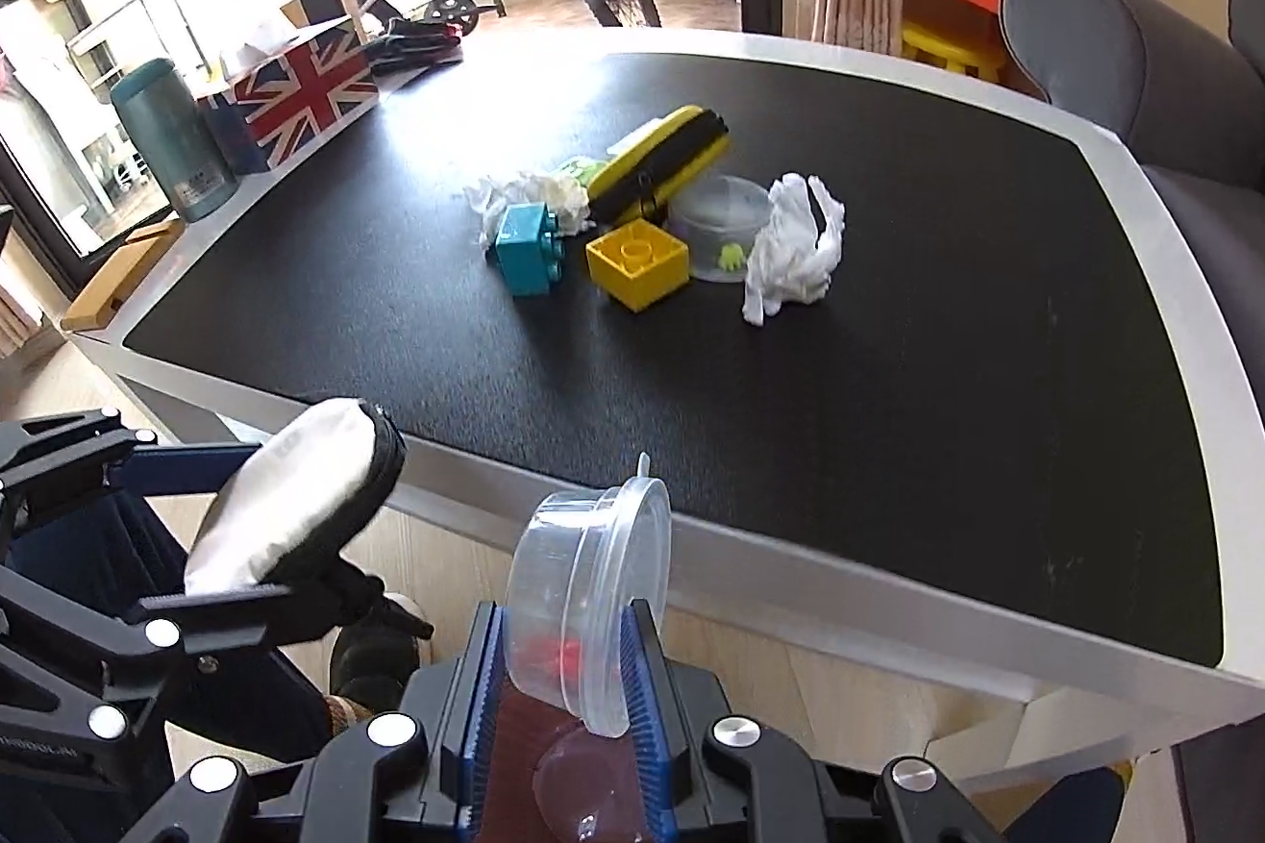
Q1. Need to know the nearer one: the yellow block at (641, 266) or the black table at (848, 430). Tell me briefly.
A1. The black table, by the look of it.

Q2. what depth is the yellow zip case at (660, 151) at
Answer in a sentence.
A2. That's 220 mm.

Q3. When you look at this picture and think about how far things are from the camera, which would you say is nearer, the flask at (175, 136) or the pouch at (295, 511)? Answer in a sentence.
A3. The pouch is closest.

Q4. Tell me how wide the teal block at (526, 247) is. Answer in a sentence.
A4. That'd be about 29 mm.

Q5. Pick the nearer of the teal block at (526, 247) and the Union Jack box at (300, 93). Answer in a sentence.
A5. The teal block is the nearer one.

